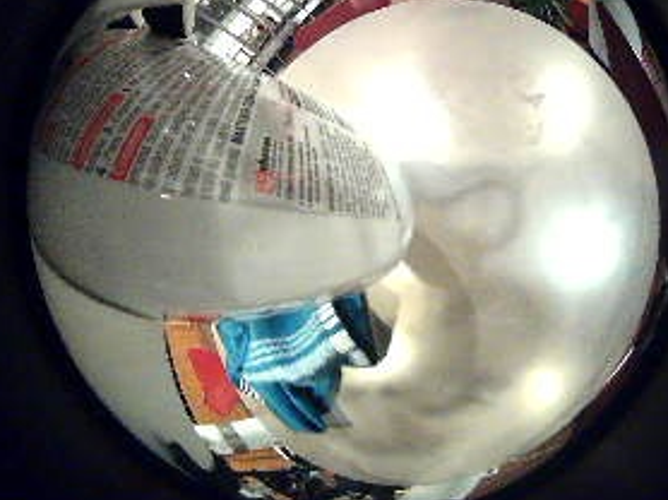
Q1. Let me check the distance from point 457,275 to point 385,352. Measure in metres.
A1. Around 0.089 m.

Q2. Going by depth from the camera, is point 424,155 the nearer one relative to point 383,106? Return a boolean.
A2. True

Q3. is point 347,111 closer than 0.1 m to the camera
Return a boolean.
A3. False

